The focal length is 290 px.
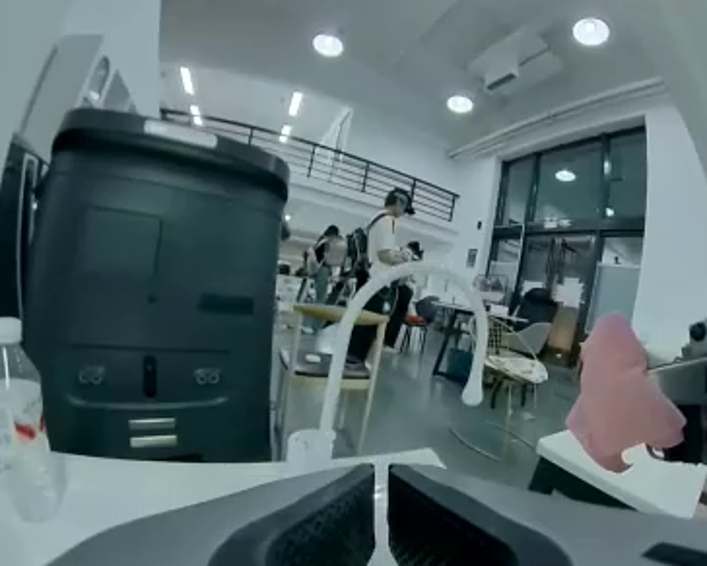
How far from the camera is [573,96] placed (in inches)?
148.24

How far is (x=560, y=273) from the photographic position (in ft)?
14.948

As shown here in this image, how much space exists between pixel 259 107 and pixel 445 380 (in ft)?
18.675

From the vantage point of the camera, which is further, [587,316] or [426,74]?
[426,74]

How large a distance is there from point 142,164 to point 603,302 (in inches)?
213.47

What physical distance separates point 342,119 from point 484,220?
3765mm

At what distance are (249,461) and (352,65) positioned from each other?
6396mm

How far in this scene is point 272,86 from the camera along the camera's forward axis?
16.550 feet

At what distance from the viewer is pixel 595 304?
3.811 metres

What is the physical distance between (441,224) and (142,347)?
6783 mm

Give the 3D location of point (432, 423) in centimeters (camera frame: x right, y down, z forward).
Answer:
(54.2, 97.2, 183.7)

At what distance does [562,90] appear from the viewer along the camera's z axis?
395.7 cm

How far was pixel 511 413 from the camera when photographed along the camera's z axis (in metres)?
2.044

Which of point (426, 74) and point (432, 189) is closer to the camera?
point (426, 74)

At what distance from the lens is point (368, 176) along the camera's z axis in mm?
6227

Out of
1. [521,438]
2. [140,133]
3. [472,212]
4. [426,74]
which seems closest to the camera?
[140,133]

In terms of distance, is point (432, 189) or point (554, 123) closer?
point (554, 123)

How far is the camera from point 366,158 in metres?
6.138

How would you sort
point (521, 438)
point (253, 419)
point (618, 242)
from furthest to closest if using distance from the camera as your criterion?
point (618, 242) > point (521, 438) > point (253, 419)

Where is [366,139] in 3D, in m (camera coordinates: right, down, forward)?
(0.235, -3.099, 6.052)

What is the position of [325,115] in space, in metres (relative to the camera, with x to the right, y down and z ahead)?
(-0.612, -3.442, 5.706)

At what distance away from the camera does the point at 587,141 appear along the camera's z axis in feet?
14.189

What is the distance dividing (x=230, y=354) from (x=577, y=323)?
16.951 ft
